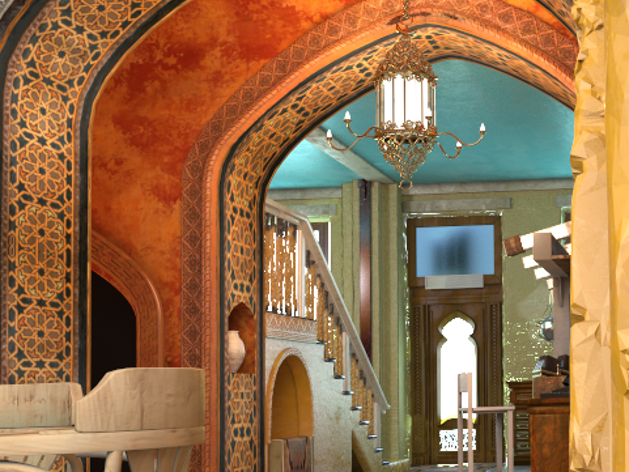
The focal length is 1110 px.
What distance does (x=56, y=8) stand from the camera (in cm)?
777

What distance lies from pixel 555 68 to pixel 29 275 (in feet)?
14.7

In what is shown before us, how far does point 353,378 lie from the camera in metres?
14.5

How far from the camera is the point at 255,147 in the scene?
11.0 meters

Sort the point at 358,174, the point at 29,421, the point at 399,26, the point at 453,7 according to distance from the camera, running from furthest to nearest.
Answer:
the point at 358,174 > the point at 453,7 > the point at 399,26 > the point at 29,421

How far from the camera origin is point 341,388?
13.7 metres

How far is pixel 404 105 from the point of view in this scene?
352 inches

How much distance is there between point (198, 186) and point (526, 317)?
26.4 ft

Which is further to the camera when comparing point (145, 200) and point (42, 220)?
point (145, 200)

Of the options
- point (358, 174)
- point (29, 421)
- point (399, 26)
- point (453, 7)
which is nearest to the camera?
point (29, 421)

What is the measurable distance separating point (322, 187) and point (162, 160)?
7882mm

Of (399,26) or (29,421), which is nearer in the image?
(29,421)

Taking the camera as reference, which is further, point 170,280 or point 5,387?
point 170,280

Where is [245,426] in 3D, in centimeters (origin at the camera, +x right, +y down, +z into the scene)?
(-60, 177, 1086)

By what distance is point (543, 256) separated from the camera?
34.1ft

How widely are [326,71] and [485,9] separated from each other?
5.10ft

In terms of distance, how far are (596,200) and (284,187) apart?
1788 cm

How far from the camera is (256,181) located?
37.3 ft

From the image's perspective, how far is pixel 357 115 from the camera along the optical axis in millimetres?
13863

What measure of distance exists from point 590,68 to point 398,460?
15.8 meters

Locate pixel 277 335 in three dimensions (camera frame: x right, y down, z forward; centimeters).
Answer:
(-34, 100, 1173)

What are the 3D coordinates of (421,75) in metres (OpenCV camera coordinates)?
(0.80, -1.26, 9.00)

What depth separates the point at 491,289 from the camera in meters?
17.7
